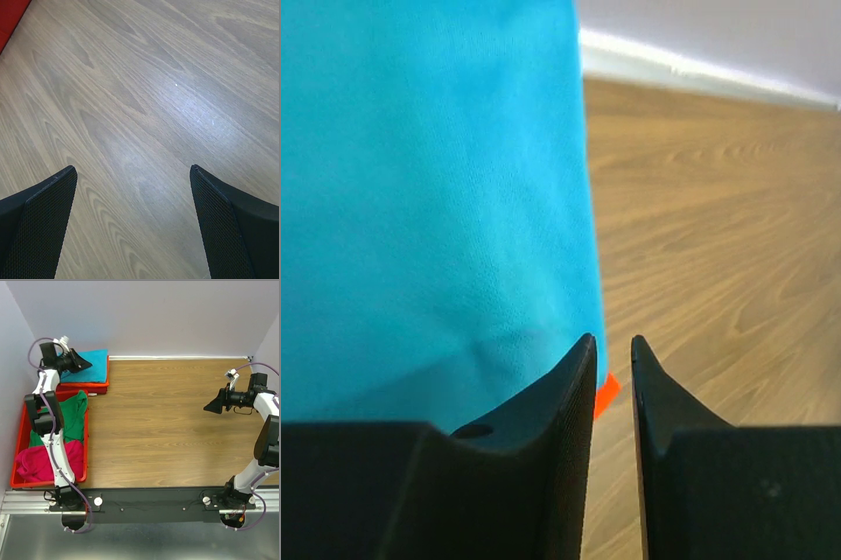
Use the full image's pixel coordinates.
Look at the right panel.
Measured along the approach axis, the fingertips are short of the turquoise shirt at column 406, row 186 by 4 centimeters.
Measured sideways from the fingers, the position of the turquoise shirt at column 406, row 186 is 7 centimeters left.
